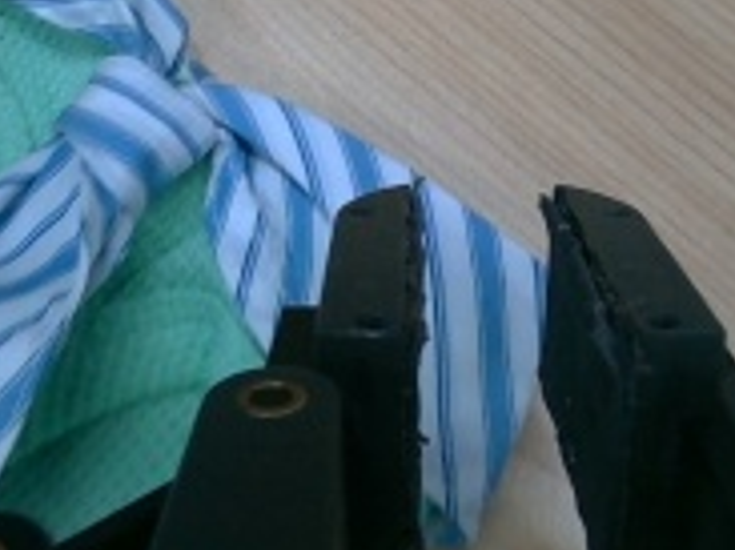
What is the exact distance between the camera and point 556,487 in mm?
138

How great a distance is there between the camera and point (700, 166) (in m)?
0.151

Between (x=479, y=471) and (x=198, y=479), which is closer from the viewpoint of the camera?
(x=198, y=479)

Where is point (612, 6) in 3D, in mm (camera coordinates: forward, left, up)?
(160, -47, 51)

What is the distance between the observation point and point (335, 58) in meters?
0.162

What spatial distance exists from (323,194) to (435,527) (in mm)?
47

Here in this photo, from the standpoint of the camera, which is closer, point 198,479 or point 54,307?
point 198,479

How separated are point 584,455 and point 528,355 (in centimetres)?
3.0

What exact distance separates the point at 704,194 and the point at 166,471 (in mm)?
99

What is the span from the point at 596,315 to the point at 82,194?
0.064m

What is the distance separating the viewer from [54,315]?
0.099m

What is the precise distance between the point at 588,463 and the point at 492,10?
0.103m

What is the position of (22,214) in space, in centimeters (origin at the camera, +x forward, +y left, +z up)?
(11.2, 4.4, 0.8)

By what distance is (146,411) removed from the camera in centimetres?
11.8

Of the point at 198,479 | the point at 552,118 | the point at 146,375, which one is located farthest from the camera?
the point at 552,118

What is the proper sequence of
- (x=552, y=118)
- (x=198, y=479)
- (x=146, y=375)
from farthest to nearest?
(x=552, y=118)
(x=146, y=375)
(x=198, y=479)

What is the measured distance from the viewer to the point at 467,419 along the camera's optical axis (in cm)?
11.1

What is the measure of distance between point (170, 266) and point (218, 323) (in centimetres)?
1.1

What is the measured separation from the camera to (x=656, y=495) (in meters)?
0.077

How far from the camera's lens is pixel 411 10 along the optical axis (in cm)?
16.4

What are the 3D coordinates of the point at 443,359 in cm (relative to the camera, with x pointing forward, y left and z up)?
(11.4, -1.0, -1.1)

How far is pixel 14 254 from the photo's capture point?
107mm

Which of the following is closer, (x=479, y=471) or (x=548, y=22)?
(x=479, y=471)
